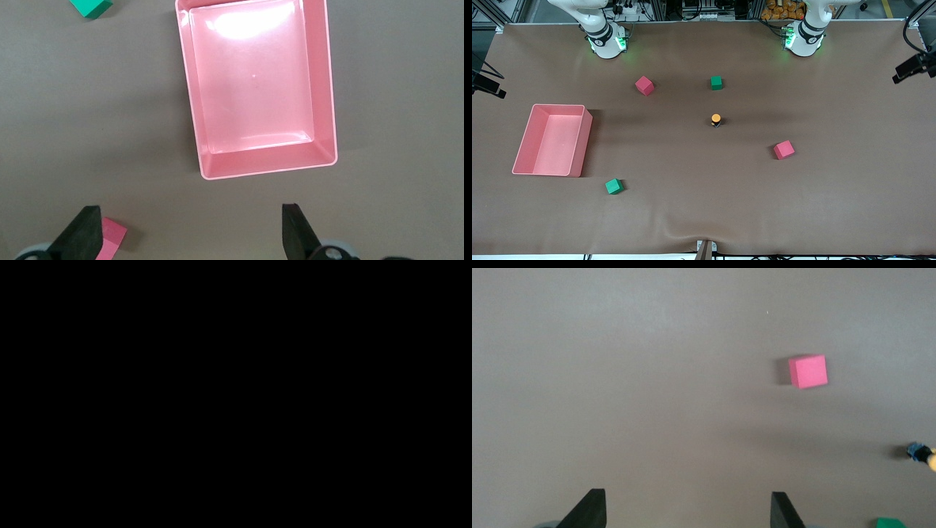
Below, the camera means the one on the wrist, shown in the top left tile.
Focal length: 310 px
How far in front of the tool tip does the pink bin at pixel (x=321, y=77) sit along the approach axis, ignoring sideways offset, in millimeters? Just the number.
387

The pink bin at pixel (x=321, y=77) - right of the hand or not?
Yes.

